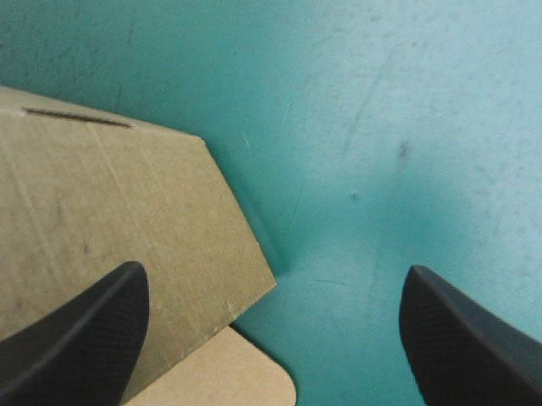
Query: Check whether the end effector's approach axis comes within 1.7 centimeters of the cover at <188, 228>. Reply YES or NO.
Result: NO
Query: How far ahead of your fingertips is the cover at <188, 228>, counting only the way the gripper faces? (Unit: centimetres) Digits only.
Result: 7
